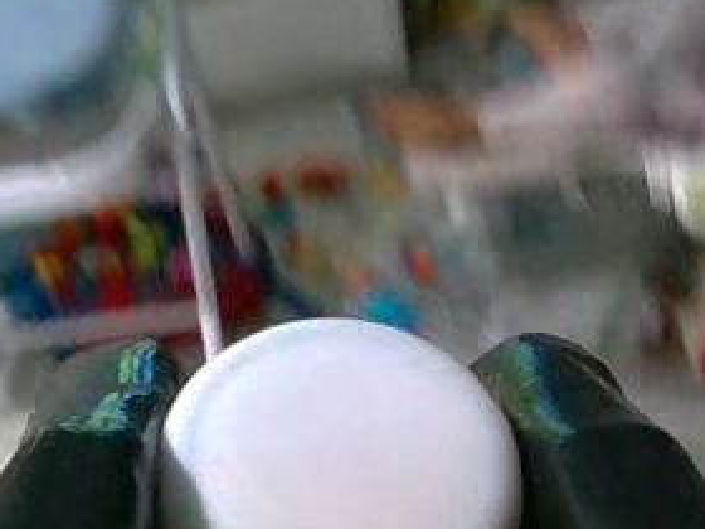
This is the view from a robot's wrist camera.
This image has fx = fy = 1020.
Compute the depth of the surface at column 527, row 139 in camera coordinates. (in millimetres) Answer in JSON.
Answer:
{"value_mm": 1115}
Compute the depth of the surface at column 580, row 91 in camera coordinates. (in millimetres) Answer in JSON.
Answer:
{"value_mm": 1055}
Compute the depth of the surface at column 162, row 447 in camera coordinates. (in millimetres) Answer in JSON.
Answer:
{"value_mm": 73}
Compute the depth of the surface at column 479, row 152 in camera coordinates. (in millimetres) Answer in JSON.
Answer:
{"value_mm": 1168}
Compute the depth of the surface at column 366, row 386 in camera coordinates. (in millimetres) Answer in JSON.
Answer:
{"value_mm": 78}
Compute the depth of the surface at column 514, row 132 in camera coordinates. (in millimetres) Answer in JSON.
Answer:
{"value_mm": 1127}
